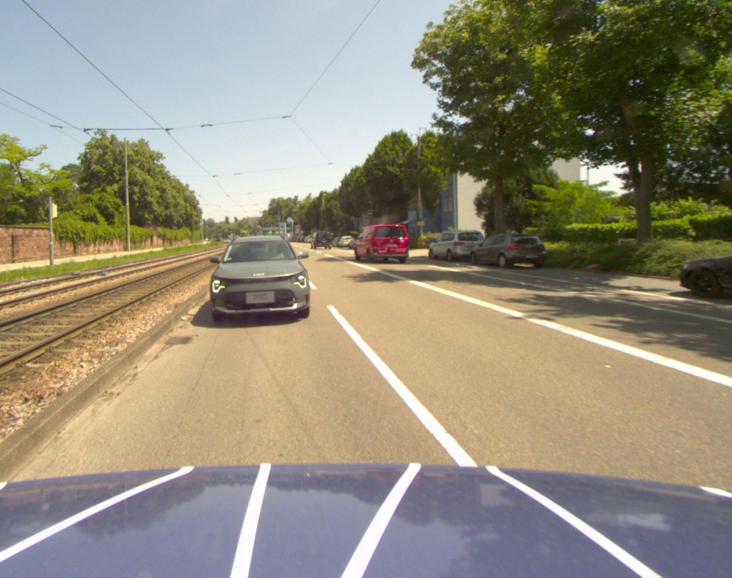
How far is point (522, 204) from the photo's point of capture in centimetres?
3148

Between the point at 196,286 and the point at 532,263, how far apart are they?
13739mm

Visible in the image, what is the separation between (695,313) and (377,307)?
6.26m

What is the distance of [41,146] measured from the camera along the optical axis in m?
43.5

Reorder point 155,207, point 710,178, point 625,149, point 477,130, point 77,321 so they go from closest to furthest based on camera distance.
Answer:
point 77,321
point 625,149
point 477,130
point 710,178
point 155,207

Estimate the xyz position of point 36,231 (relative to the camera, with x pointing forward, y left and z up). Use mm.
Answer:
(22931, 20027, 3340)

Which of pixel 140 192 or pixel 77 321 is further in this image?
pixel 140 192

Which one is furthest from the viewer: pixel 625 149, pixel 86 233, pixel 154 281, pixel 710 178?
pixel 710 178

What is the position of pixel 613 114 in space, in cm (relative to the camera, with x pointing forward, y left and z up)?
(1598, -767, 574)

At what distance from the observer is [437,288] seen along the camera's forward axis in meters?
13.3

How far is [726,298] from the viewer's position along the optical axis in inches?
459

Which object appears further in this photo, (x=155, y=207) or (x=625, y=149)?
(x=155, y=207)

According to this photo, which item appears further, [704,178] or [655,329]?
[704,178]

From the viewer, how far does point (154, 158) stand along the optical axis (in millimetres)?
65399

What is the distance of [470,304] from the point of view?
10462 millimetres

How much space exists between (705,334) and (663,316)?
5.70 feet

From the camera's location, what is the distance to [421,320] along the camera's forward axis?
8564 mm

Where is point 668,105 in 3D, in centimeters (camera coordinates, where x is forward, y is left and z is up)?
(1620, -933, 597)

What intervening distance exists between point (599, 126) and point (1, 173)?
175ft

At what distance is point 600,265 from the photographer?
18902mm

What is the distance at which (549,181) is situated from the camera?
105ft

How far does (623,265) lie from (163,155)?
68.1 metres

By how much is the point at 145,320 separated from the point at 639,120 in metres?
17.3
